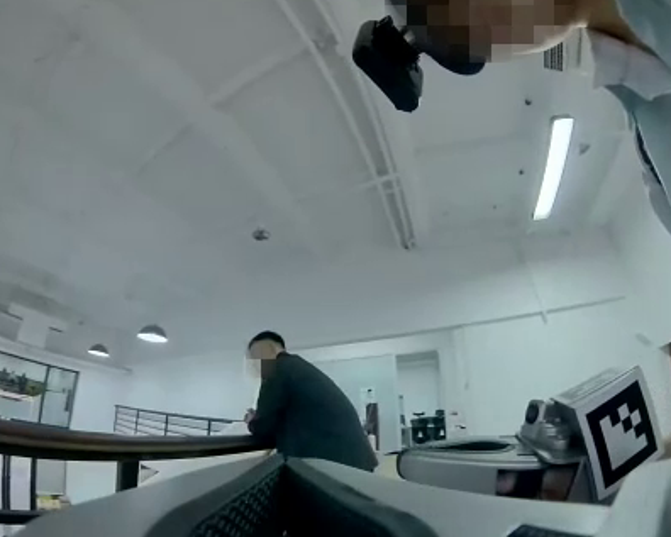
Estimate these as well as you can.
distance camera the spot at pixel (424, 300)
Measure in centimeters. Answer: 334.6 cm.
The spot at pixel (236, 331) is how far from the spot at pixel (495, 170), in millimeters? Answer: 4280 mm.
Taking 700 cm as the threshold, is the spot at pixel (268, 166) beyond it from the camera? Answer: No.
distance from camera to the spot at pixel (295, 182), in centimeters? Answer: 294.2 cm.
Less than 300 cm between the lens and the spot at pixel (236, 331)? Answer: No.
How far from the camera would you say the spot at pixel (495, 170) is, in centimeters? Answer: 271.7 cm.
